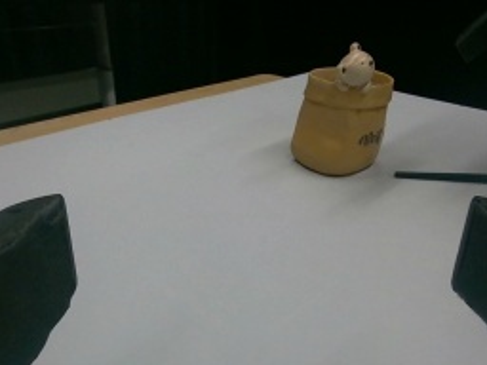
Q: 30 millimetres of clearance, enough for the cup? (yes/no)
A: No
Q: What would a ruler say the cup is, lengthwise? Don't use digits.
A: One hundred seven millimetres
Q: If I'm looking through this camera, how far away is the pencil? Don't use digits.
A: Three hundred seventy-four millimetres
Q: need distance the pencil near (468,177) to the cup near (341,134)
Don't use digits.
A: One hundred thirty millimetres
